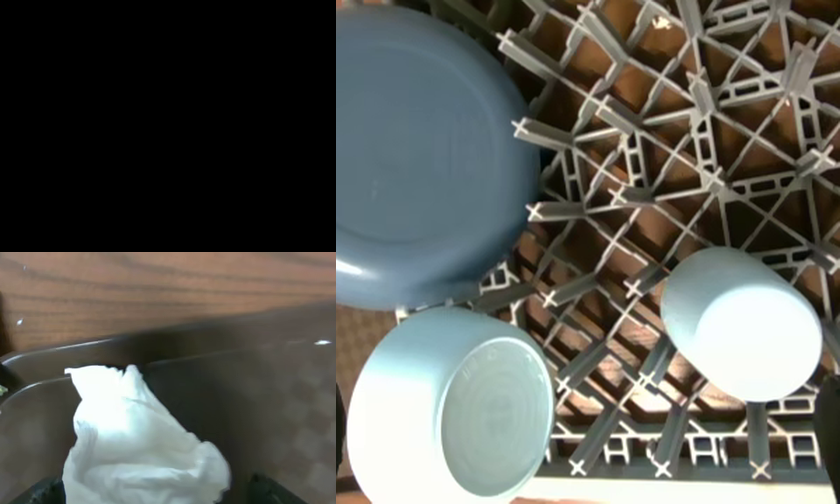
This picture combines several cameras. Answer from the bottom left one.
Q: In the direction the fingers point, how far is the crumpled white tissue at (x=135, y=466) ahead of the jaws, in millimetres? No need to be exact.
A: roughly 20mm
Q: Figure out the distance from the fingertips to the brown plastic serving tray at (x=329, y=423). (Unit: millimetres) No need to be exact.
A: roughly 107mm
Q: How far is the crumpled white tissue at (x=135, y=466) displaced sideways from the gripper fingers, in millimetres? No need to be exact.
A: left by 7mm
